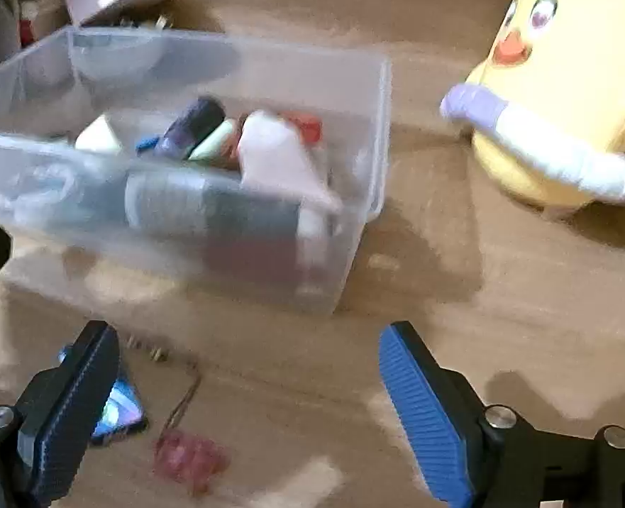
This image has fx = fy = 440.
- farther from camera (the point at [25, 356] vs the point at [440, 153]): point at [440, 153]
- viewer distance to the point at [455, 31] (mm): 340
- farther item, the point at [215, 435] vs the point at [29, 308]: point at [29, 308]
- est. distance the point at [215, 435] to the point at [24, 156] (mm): 156
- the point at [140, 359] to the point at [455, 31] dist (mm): 356
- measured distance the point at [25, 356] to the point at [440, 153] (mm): 313
